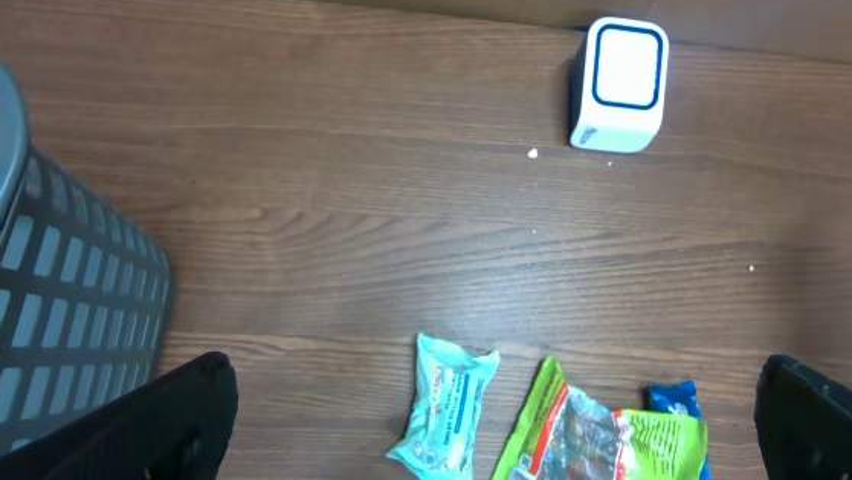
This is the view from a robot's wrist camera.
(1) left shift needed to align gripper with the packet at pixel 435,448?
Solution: yes
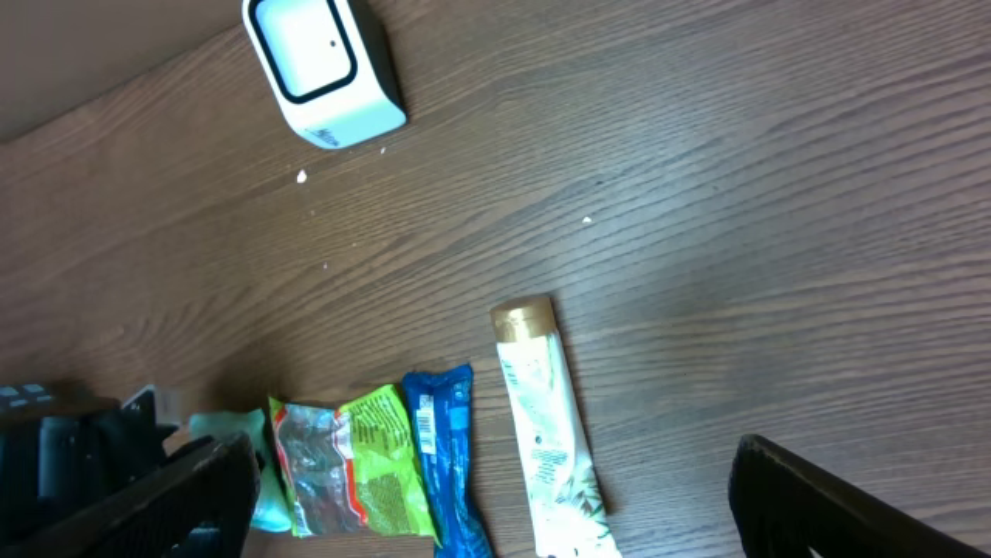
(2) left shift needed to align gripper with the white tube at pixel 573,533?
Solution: no
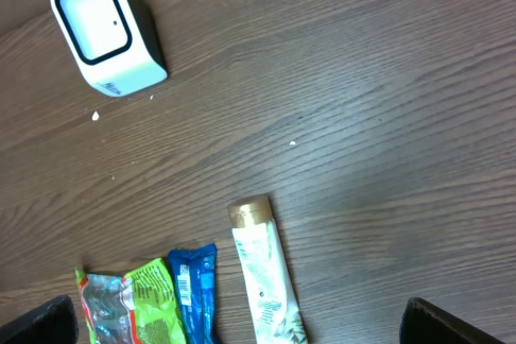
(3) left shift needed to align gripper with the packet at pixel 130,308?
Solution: yes
